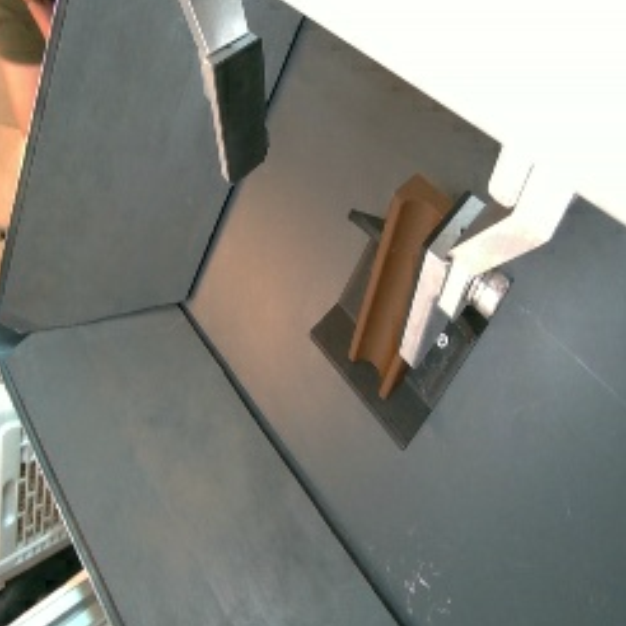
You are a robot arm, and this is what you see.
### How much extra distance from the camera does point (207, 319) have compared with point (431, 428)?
about 0.130m

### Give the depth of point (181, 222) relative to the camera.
about 0.473m

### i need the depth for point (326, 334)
about 0.387m

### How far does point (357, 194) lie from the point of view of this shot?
about 0.394m

